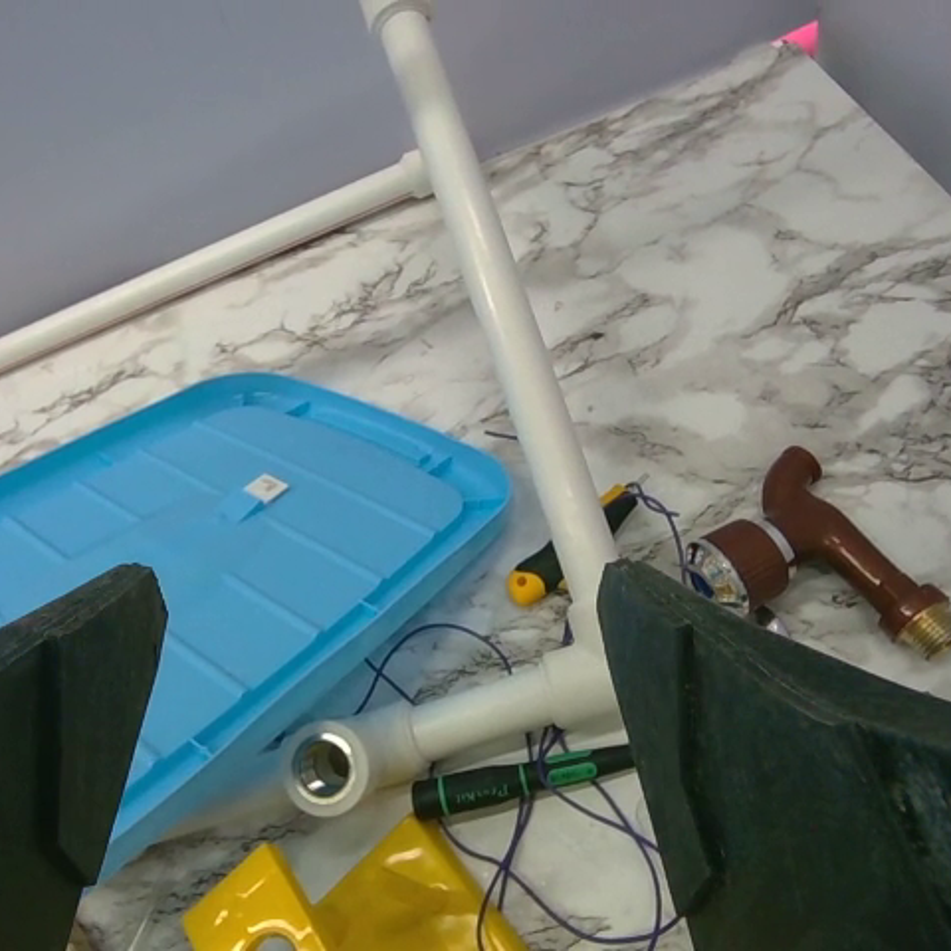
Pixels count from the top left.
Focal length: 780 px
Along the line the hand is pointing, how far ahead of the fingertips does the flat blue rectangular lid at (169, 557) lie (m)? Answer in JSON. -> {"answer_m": 0.133}
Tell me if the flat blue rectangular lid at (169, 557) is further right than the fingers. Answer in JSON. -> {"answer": false}
